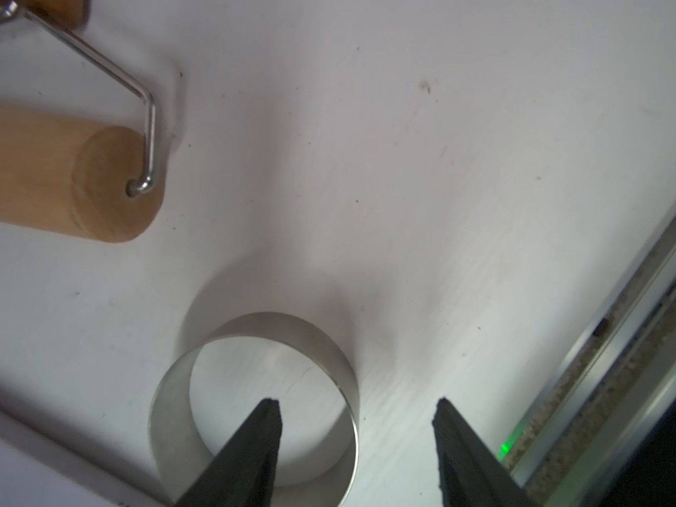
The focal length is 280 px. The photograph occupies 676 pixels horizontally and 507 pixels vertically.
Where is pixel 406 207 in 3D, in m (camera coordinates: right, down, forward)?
(0.029, -0.018, 0.117)

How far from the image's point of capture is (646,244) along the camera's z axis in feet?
0.36

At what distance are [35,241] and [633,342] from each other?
0.26 m

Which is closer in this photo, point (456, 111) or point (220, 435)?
point (456, 111)

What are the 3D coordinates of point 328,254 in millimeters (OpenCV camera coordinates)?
(-4, 0, 122)

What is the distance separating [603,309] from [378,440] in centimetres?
11.0

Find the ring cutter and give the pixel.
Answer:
(170, 408)

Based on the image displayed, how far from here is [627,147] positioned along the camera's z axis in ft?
0.35

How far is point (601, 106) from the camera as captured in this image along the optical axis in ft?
0.35

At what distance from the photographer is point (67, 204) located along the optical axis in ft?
0.32

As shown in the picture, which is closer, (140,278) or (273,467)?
(273,467)

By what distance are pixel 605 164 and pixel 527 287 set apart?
2.15 inches

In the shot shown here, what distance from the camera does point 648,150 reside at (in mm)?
105

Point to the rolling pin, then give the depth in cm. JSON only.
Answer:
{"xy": [47, 167], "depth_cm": 9.5}

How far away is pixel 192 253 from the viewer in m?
0.13

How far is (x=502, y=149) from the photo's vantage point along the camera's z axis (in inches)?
4.35

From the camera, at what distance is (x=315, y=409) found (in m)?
0.13

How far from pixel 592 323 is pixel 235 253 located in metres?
0.15
